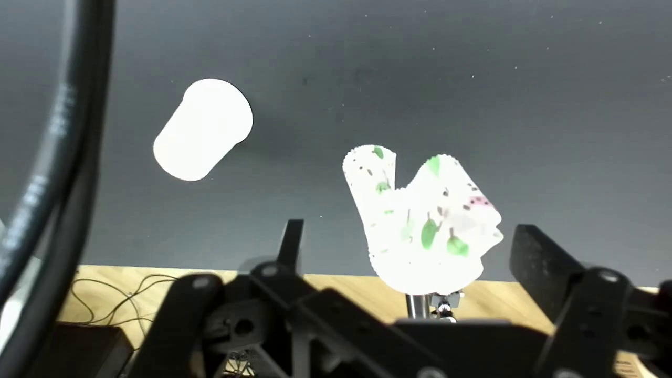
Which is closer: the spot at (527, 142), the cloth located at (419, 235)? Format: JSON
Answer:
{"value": "cloth located at (419, 235)"}
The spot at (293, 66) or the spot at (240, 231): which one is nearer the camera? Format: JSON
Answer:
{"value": "spot at (293, 66)"}
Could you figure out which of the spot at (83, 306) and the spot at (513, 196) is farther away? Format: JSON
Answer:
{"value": "spot at (83, 306)"}
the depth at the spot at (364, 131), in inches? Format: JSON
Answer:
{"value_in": 19.4}
